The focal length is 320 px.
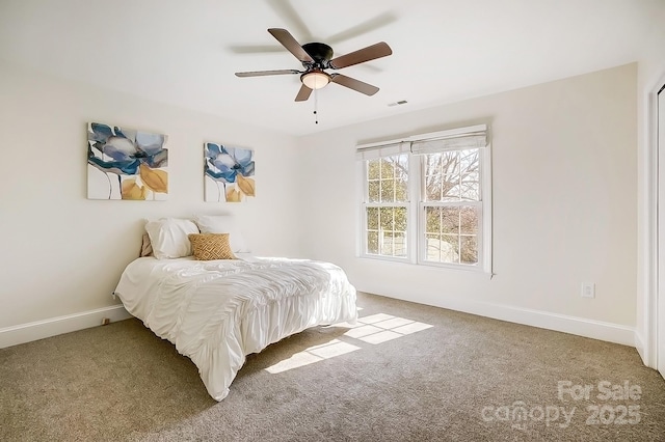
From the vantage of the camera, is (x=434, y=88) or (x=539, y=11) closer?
(x=539, y=11)

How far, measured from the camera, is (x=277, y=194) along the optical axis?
196 inches

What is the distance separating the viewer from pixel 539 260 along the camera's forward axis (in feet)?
10.3

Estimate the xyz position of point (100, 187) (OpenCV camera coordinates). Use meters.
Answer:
(-2.35, -0.34, 3.21)

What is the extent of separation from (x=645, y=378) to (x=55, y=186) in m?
4.99

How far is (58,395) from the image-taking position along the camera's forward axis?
200 centimetres

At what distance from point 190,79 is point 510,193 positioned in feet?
11.1

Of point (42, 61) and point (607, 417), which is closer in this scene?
point (607, 417)

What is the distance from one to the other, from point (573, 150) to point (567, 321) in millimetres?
1591

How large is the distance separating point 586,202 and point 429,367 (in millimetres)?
2092

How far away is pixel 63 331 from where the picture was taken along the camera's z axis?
9.96ft

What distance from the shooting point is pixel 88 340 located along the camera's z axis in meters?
2.86

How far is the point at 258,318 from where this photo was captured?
2236mm

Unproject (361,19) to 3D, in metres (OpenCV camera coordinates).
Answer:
(0.19, -1.33, 2.08)

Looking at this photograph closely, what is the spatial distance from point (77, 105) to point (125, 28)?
1400 mm

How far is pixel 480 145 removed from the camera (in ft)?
11.1

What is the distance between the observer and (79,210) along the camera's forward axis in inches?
123

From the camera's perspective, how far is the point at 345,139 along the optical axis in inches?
184

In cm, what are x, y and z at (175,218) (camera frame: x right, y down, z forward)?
(-185, -3, 372)

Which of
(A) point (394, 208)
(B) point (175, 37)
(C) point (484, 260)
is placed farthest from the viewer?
(A) point (394, 208)

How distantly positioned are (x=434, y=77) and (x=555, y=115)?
121 cm

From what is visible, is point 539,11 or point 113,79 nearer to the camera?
point 539,11

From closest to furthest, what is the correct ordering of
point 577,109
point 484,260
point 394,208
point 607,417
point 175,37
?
point 607,417
point 175,37
point 577,109
point 484,260
point 394,208
